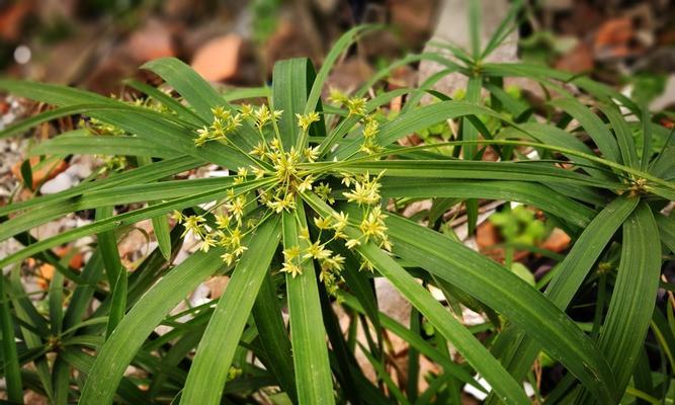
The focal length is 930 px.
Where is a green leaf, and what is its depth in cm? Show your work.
Pixel: (473, 169)
Edges: (312, 166), (615, 184)
Apparent span = √((615 − 312)² + (184 − 166)²) = 304 px
Real span ≈ 13.8 cm
Depth = focal length × real span / apparent span = 930 × 13.8 / 304 = 42.2 cm
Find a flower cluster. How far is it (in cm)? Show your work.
Pixel: (285, 192)
Edges: (196, 144), (385, 227)
Apparent span = √((385 − 196)² + (227 − 144)²) = 206 px
Real span ≈ 9.4 cm
Depth = focal length × real span / apparent span = 930 × 9.4 / 206 = 42.4 cm
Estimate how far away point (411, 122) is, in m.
0.462
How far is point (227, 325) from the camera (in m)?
0.404
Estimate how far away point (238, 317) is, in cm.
40.4
